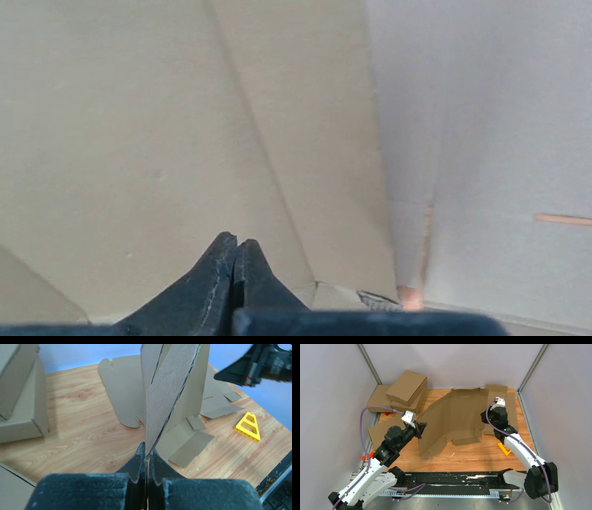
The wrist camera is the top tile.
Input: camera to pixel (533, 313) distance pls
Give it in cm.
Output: 28.0 cm.
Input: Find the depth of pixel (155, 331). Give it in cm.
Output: 7.1 cm.
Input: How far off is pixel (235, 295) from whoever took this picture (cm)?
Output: 9.5 cm.
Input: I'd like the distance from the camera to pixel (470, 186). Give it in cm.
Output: 31.1 cm.
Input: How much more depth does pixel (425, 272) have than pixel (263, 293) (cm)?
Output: 21.0 cm.
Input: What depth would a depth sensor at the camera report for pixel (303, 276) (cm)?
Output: 31.0 cm.
